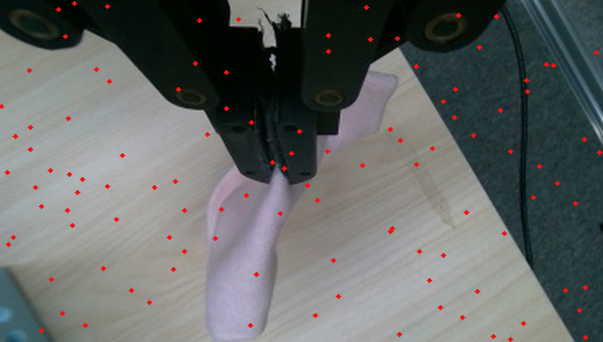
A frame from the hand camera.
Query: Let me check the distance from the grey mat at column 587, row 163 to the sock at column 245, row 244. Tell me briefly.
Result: Approximately 109.5 cm.
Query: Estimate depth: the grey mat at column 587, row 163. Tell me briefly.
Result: Looks like 90.7 cm.
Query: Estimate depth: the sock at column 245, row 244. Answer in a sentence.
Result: It's roughly 13.3 cm from the lens.
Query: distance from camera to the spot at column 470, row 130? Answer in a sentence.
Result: I'd estimate 90.5 cm.
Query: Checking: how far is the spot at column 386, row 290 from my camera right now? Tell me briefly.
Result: Roughly 22.5 cm from the viewpoint.
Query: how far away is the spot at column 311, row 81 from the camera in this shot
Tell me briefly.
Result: About 6.8 cm.
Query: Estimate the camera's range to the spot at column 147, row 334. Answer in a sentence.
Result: Its depth is about 22.1 cm.
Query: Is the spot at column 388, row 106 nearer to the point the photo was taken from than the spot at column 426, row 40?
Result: No
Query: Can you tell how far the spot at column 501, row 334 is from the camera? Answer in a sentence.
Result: I'd say 22.5 cm.
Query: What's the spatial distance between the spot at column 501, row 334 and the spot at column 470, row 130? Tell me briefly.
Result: Roughly 77.6 cm.
